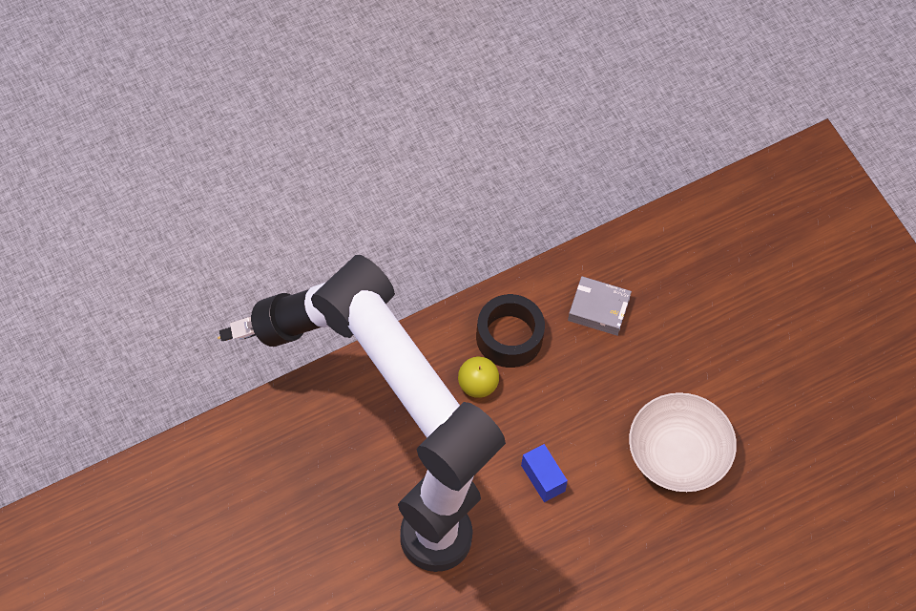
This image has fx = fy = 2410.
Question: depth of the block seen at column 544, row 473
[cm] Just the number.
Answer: 372

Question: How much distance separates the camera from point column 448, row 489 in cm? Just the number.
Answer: 341

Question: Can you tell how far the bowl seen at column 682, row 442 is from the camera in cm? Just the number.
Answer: 379

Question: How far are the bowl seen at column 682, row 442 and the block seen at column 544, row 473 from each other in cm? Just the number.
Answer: 24

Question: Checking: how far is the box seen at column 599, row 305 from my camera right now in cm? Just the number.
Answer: 387

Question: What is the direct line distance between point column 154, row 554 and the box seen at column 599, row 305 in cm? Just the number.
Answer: 81

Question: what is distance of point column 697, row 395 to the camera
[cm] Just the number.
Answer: 378

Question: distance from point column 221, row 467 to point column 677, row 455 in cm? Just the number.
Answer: 71

